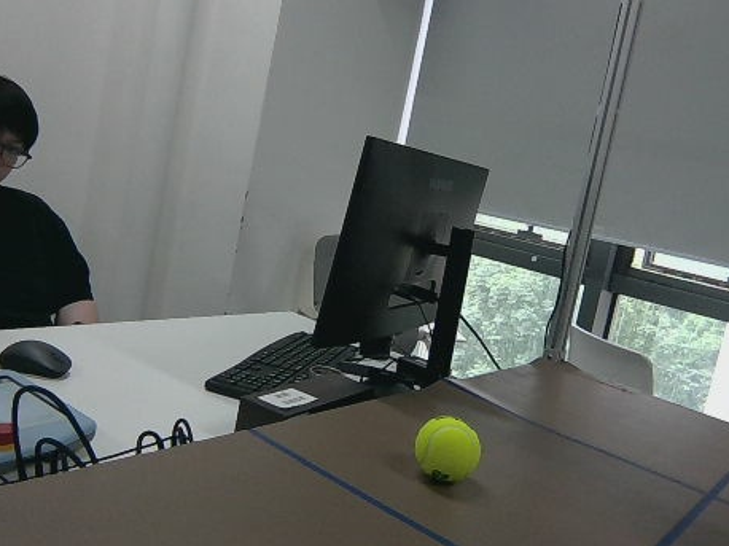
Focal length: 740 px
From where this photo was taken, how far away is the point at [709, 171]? 2.41 m
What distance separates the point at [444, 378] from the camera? 1.16 m
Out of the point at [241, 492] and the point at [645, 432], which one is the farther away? the point at [645, 432]
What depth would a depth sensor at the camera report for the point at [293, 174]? 2.52 m
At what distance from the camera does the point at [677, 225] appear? 2.46 m
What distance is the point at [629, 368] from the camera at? 2.06 m
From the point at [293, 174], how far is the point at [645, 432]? 1.67 m
